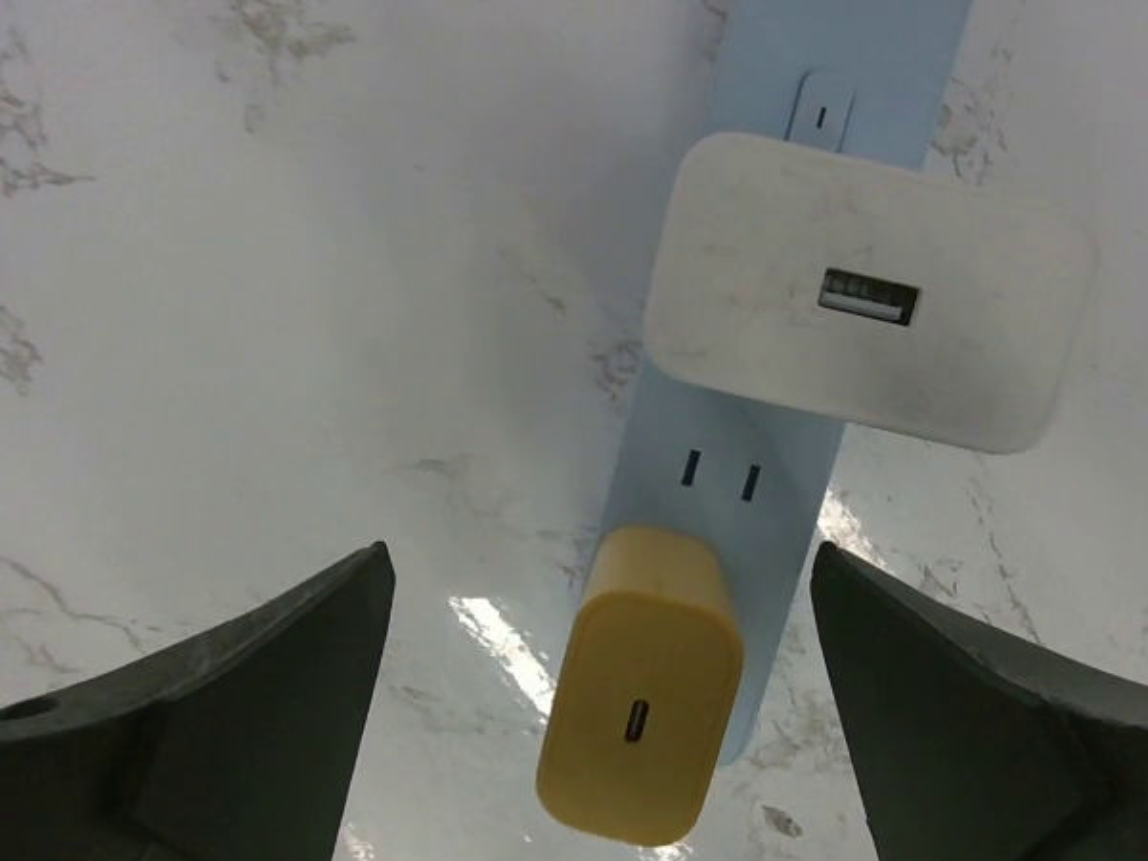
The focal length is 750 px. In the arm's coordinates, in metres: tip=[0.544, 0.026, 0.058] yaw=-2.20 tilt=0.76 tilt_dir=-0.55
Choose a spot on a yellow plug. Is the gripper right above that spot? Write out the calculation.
Yellow plug: at (647, 684)
Going straight down, the gripper lands at: (599, 565)
Error right in the image ≈ 0.010 m
Error up in the image ≈ -0.011 m
Image right, in the arm's axes = (cos(yaw), sin(yaw)) = (cos(-2.20), sin(-2.20)) = (-0.589, -0.808)
Image up, in the arm's axes = (-sin(yaw), cos(yaw)) = (0.808, -0.589)
Move = error right × image right + error up × image up = 0.010 × (-0.589, -0.808) + (-0.011) × (0.808, -0.589) = (-0.015, -0.002) m
Target = tip + move = (0.544, 0.026) + (-0.015, -0.002) = (0.529, 0.024) m
Distance to move = √((-0.015)² + (-0.002)²) = 0.015 m
Lined up (within 0.02 m)? 0.015 < 0.02, so yes
